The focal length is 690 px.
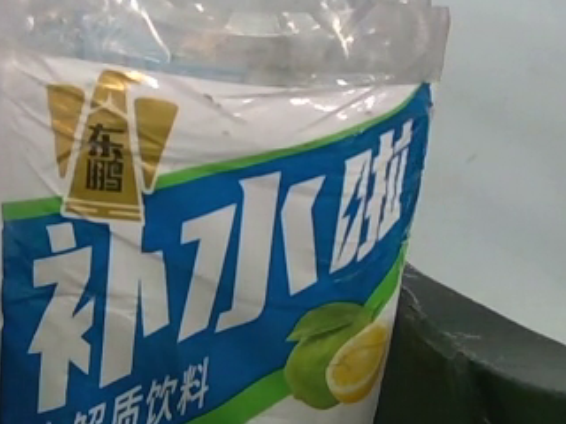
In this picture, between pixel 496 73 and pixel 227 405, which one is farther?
pixel 496 73

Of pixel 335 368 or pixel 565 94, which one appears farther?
pixel 565 94

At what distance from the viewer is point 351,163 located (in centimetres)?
8.4

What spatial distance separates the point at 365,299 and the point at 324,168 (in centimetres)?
1.9

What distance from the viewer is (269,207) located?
0.083 metres

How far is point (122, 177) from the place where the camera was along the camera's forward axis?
0.080 m

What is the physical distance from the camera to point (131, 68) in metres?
0.079

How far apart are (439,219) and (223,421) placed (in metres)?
0.419

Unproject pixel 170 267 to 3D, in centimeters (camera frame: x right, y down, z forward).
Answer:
(-1.4, 0.7, 8.4)

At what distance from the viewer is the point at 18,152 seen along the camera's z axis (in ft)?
0.265

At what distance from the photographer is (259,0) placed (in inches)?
3.36

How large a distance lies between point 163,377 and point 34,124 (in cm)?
3.5

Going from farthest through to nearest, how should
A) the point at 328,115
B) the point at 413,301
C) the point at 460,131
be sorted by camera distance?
the point at 460,131, the point at 413,301, the point at 328,115

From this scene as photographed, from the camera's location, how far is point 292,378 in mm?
90

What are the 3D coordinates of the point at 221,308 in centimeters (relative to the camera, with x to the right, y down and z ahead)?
(-0.8, 1.2, 8.6)

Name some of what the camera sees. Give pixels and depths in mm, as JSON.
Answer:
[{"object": "blue-labelled bottle", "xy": [206, 308], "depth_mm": 86}]

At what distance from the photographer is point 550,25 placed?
1.925ft
